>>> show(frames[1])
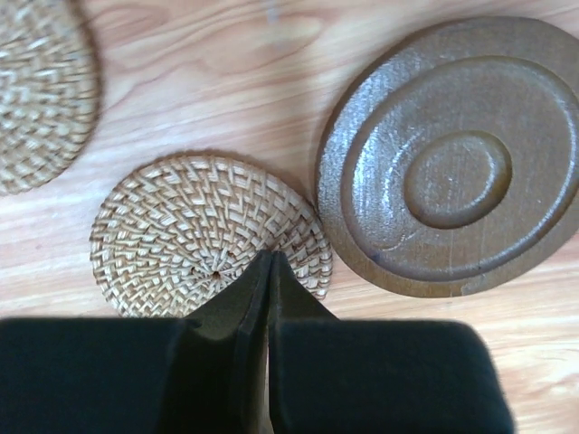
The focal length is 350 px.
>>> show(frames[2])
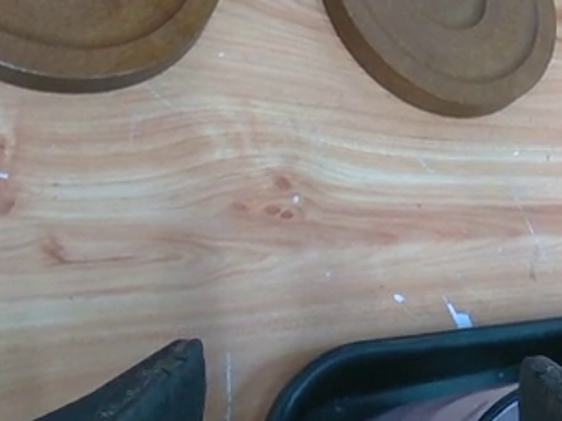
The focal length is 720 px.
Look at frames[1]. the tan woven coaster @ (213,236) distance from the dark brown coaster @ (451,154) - 4.0 in.
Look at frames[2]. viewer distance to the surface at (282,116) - 10.2 in.
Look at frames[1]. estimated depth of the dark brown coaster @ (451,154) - 5.2 in.
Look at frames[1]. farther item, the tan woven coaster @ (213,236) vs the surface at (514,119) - The tan woven coaster @ (213,236).
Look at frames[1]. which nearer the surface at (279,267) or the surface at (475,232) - The surface at (279,267).
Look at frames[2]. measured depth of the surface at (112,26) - 9.3 in.
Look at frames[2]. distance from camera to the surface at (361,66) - 10.9 in.
